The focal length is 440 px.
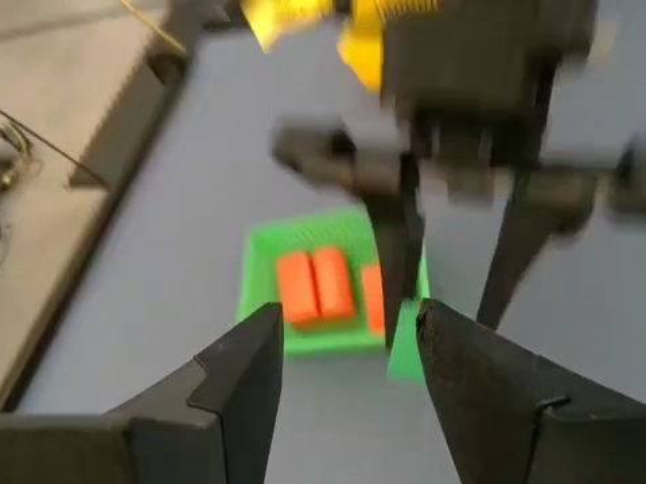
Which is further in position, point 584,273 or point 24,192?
point 24,192

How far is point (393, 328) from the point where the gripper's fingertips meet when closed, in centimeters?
9.3

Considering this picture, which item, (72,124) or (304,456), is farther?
(72,124)

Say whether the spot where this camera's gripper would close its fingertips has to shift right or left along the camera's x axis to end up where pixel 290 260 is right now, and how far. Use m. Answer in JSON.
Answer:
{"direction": "left", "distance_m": 0.039}

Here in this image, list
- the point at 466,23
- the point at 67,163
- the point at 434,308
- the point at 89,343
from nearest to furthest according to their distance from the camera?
1. the point at 434,308
2. the point at 466,23
3. the point at 89,343
4. the point at 67,163

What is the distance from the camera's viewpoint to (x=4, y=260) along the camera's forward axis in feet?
6.77

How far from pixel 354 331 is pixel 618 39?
393 mm

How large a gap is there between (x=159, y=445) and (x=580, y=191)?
7.19 inches

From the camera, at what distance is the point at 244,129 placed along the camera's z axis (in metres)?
0.56

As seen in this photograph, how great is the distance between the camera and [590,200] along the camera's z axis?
17.3 cm

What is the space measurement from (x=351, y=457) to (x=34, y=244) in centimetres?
221.9

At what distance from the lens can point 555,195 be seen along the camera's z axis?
0.18 meters

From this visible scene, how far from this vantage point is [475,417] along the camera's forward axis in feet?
0.26

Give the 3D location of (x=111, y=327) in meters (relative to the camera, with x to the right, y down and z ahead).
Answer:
(-0.233, 0.094, 0.473)

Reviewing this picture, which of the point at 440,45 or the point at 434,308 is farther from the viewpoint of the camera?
the point at 440,45

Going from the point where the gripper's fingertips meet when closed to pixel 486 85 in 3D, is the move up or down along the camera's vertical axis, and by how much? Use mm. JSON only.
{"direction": "up", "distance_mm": 69}

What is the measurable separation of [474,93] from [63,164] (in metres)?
2.61

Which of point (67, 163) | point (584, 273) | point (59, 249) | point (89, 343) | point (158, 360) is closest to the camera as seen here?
point (584, 273)

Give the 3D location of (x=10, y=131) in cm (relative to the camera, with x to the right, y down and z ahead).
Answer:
(-182.8, -65.0, 250.4)

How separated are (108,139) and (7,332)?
1.04 metres

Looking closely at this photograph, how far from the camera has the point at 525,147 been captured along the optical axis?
17.8 centimetres

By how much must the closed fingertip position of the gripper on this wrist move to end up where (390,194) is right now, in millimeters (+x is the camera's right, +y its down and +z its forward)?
(21, -41, 81)

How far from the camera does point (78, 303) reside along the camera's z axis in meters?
0.51

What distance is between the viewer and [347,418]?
0.34m

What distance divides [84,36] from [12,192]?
4.237ft

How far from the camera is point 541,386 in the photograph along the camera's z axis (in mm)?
63

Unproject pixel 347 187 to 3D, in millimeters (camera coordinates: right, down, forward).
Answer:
(11, -25, 202)
